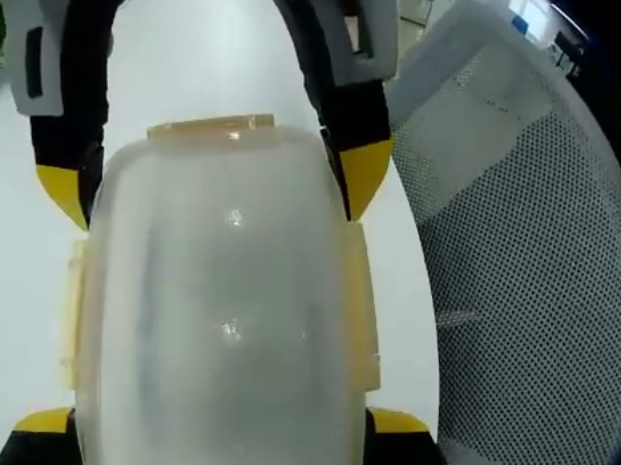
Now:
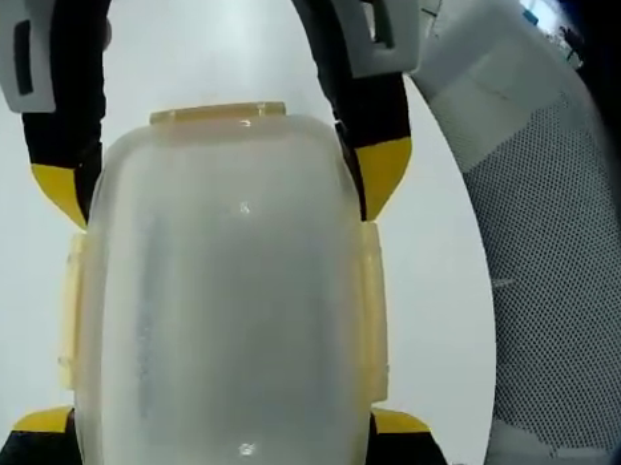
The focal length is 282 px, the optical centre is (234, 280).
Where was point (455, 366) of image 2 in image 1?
hidden
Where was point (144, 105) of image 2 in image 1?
hidden
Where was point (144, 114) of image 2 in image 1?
hidden
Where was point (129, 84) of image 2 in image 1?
hidden
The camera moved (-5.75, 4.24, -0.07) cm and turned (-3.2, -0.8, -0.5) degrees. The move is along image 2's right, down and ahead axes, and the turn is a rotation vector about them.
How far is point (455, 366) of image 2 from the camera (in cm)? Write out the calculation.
Match in image 1: hidden, so can't triangulate
Depth by eye: about 14.0 cm
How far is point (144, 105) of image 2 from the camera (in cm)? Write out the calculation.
Match in image 1: hidden, so can't triangulate
Depth by eye: about 21.0 cm
